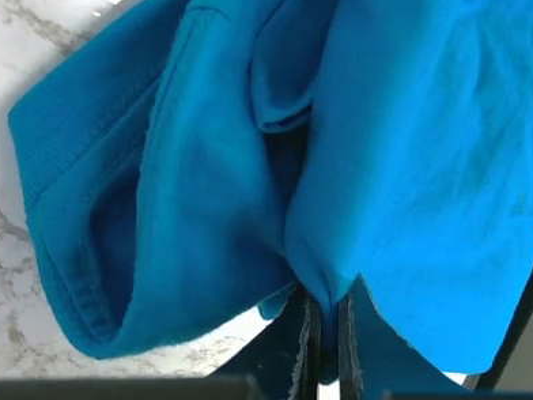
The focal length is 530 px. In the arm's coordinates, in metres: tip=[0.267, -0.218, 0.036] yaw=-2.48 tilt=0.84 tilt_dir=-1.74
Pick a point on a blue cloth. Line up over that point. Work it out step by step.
Blue cloth: at (397, 75)
Going straight down, the gripper lands at: (270, 250)
Offset right in the picture ≈ 0.006 m
Offset up in the picture ≈ 0.057 m
Picture right, in the arm's axes = (cos(yaw), sin(yaw)) = (cos(-2.48), sin(-2.48)) = (-0.789, -0.614)
Picture up, in the arm's axes = (-sin(yaw), cos(yaw)) = (0.614, -0.789)
Move = offset right × picture right + offset up × picture up = 0.006 × (-0.789, -0.614) + 0.057 × (0.614, -0.789) = (0.030, -0.049) m
New position = tip + move = (0.267, -0.218) + (0.030, -0.049) = (0.297, -0.267) m
Length of the move = √(0.030² + (-0.049)²) = 0.057 m
Lined up already (within 0.02 m)? 0.057 ≥ 0.02, so no
